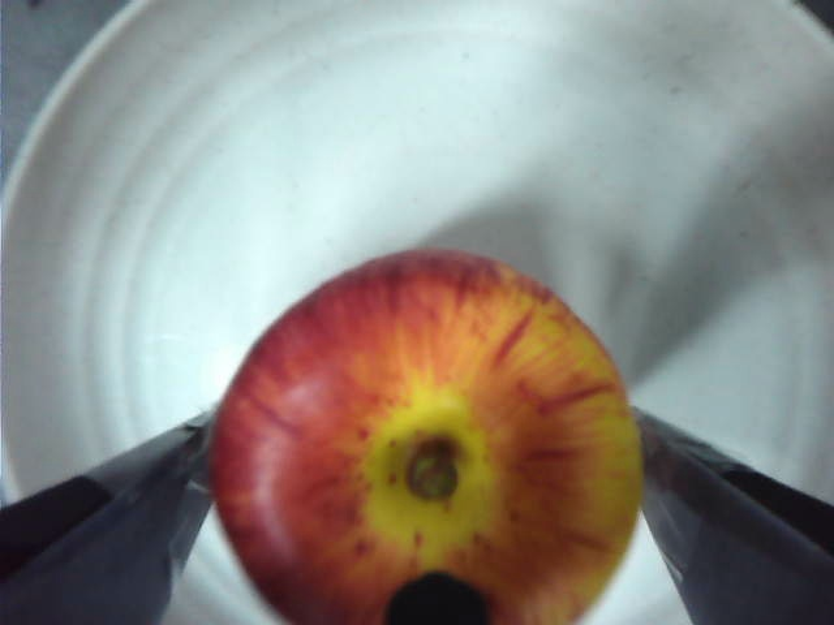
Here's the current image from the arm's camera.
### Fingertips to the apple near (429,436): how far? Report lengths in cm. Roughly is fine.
Roughly 5 cm.

